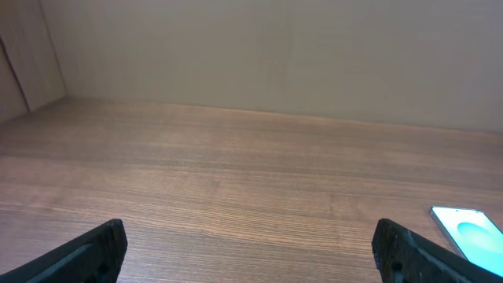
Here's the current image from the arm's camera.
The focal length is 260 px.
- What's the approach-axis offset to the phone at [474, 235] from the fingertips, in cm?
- 16.1 cm from the fingertips.
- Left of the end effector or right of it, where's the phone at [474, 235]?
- Confirmed: right.
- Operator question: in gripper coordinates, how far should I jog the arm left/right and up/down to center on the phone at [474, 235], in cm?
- The gripper should go 27.7 cm to the right and 17.0 cm down.
